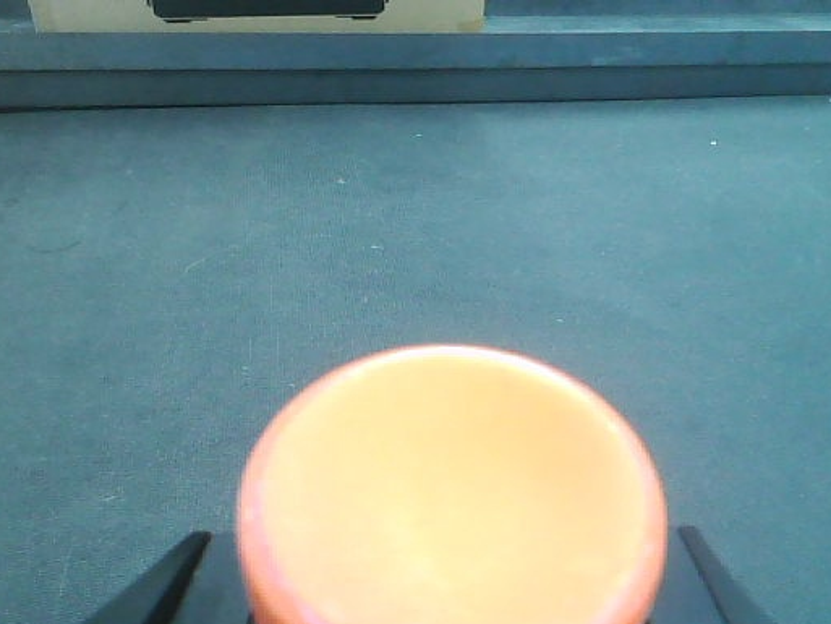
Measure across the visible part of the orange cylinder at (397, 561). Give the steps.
True size ≈ 4.4 cm
Edges: (242, 561), (663, 561)
Size in pixels = 663 - 242 = 421 px
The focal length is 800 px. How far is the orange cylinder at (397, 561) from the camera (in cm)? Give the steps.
Depth = focal length × true size / size in pixels = 800 × 4.4 / 421 = 8.4 cm
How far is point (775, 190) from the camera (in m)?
0.783
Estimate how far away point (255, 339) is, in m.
0.581
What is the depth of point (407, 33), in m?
0.853
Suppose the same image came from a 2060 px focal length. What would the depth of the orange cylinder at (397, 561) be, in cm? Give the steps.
Depth = focal length × true size / size in pixels = 2060 × 4.4 / 421 = 21.5 cm
